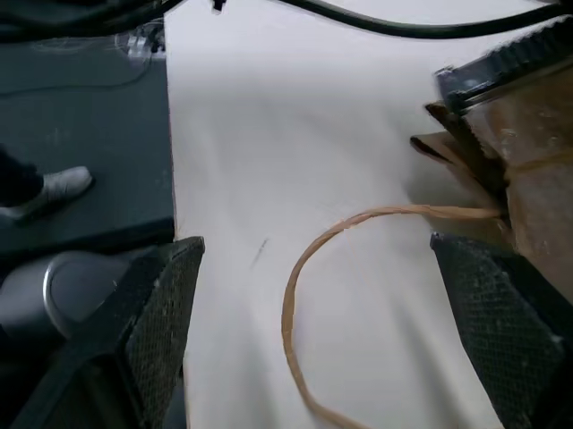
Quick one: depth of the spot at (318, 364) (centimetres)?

Maybe 15.5cm.

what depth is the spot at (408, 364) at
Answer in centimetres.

Its depth is about 15.7cm.

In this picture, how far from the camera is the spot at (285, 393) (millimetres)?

The depth is 149mm.

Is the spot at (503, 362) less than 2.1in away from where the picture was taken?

No.

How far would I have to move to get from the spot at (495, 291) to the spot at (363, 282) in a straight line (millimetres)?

The distance is about 106mm.

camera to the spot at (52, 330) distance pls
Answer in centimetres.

About 27.7cm.

